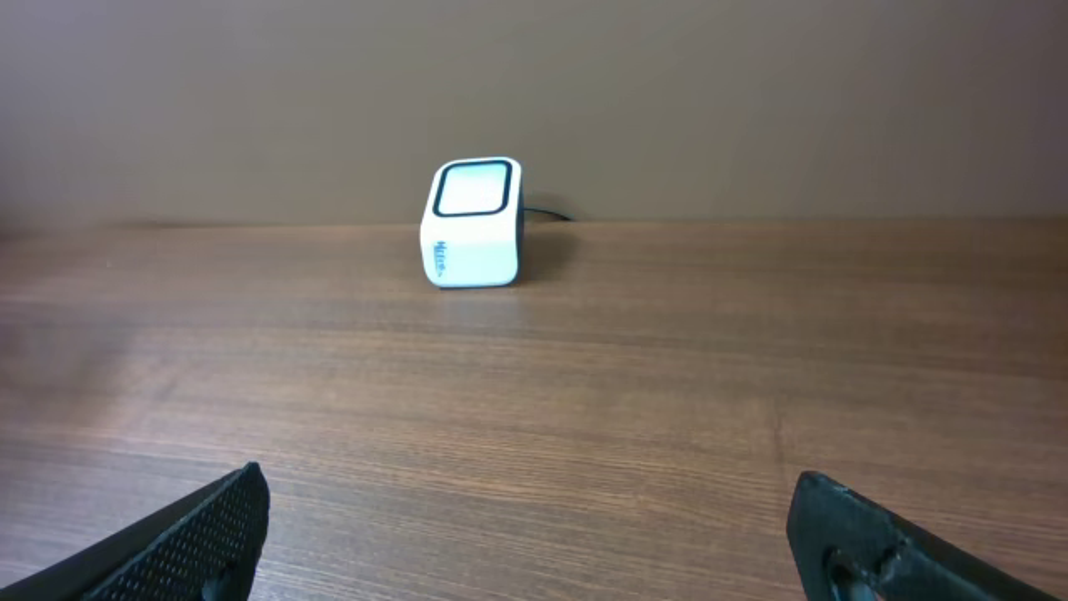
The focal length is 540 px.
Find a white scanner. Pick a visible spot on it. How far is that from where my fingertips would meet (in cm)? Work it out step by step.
Where the fingertips would meet: at (527, 498), depth ≈ 9.5 cm
White scanner: at (473, 216), depth ≈ 49.6 cm
Ahead = object depth - fingertip depth = 49.6 - 9.5 = 40.1 cm
Right of the fingertips ≈ -5.0 cm
Down from the fingertips ≈ -11.1 cm
Total distance = √(ahead² + right² + down²) = √(40.1² + (-5.0)² + (-11.1)²) = 41.9 cm
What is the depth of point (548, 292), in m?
0.490
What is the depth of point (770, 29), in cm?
48.9
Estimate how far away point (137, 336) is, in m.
0.501
